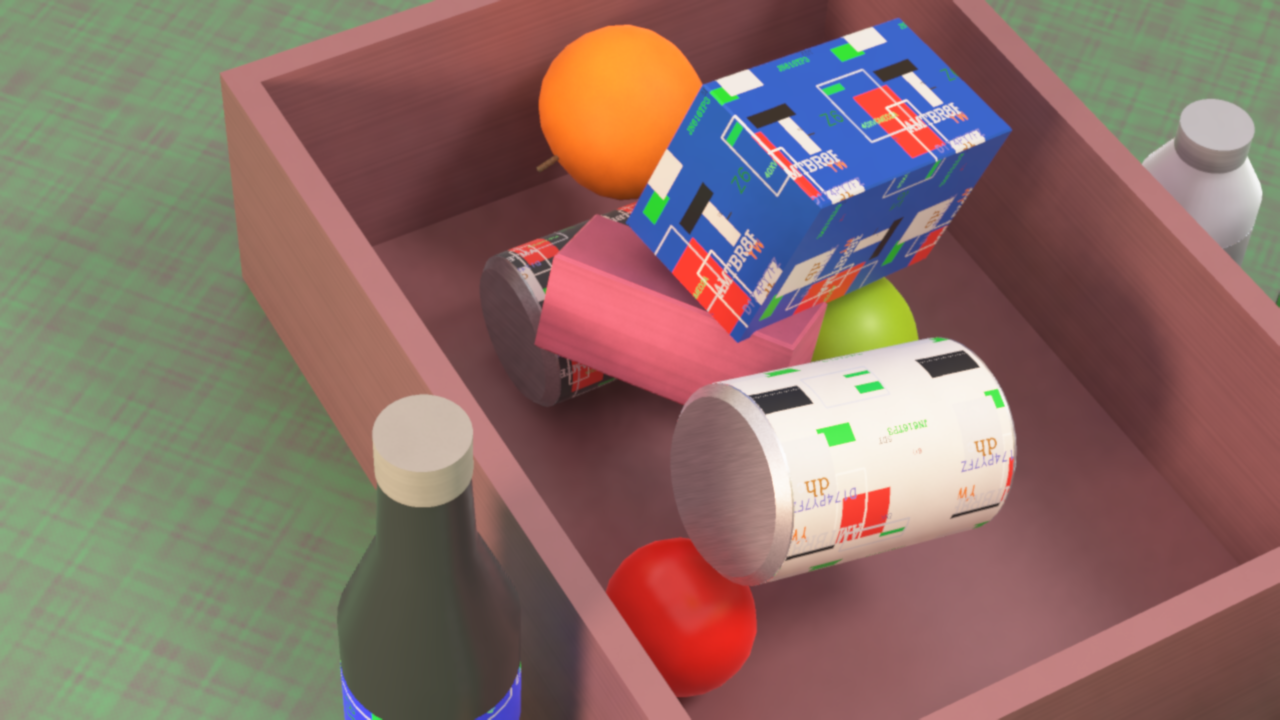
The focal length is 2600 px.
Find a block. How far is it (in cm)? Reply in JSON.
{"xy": [653, 320], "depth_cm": 98.2}
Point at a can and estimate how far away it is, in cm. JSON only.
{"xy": [841, 459], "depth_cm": 91.4}
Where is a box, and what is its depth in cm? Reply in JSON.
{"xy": [815, 175], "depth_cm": 92.7}
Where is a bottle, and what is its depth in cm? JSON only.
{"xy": [428, 583], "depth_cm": 80.9}
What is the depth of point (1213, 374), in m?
1.011
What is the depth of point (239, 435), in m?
1.071
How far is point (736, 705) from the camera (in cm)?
99.0
